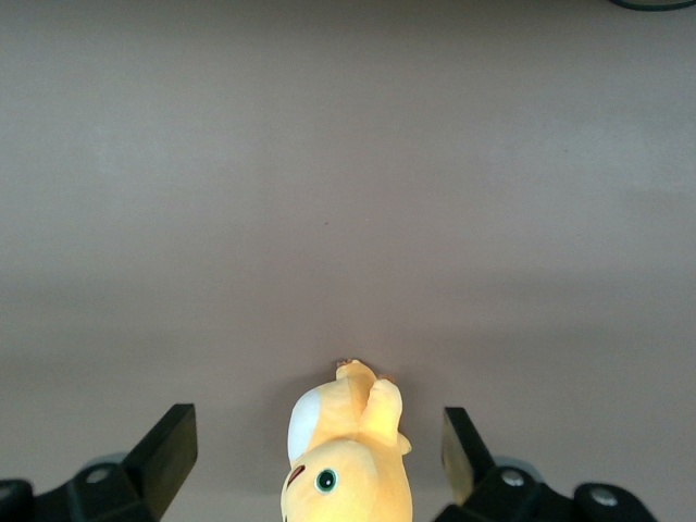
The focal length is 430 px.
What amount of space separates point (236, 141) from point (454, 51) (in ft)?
0.901

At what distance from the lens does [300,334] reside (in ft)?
1.787

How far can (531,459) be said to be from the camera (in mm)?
596

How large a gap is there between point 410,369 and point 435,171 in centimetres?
24.9

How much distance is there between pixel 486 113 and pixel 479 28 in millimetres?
94

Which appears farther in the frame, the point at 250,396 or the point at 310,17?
the point at 250,396

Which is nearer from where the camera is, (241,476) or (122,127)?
(122,127)

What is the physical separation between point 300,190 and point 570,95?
0.335 meters

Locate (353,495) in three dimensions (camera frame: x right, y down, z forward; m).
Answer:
(-0.001, 0.236, 0.431)

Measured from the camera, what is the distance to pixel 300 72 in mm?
504

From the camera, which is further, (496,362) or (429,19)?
(496,362)

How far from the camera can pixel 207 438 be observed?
58.9cm

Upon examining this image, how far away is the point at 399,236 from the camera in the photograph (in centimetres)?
52.7

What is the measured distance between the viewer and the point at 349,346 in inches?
21.46

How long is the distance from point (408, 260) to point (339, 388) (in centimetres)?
17.3

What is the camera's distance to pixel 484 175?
20.36 inches

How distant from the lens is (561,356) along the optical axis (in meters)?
0.547

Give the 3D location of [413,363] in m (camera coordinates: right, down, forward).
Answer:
(0.075, 0.135, 0.547)

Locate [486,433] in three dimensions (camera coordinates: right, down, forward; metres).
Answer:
(0.182, 0.243, 0.599)

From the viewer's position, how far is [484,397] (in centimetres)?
55.4

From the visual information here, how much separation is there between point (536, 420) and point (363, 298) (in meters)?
0.276
